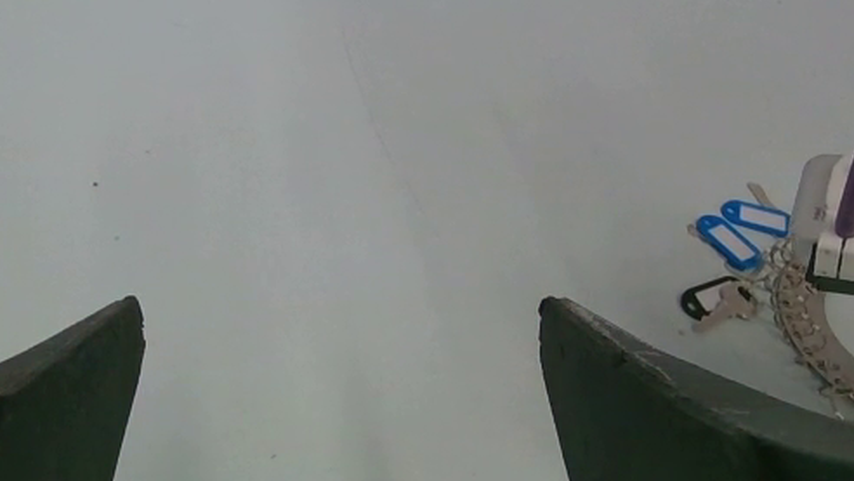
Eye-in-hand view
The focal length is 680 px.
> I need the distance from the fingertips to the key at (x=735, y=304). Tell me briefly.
About 36.7 cm from the key at (x=735, y=304).
